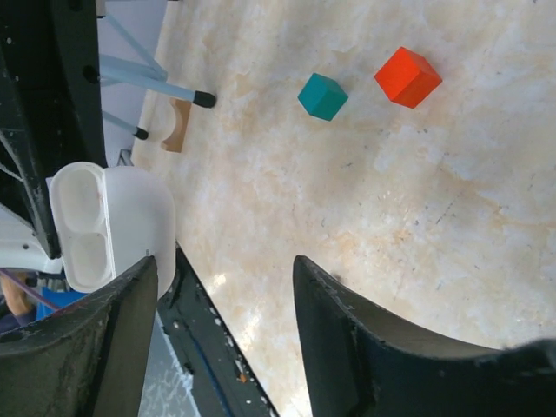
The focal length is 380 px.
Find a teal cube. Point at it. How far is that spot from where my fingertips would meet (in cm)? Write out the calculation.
Where the fingertips would meet: pixel (225, 263), depth: about 14.9 cm
Teal cube: pixel (323, 97), depth: about 29.2 cm
Forward = object depth - fingertip depth = 29.2 - 14.9 = 14.3 cm
Right of the fingertips: about 7.2 cm
Down from the fingertips: about -10.9 cm
Total distance = sqrt(forward^2 + right^2 + down^2) = sqrt(14.3^2 + 7.2^2 + (-10.9)^2) = 19.4 cm
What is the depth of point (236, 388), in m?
0.40
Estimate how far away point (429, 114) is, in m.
0.24
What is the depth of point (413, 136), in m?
0.25
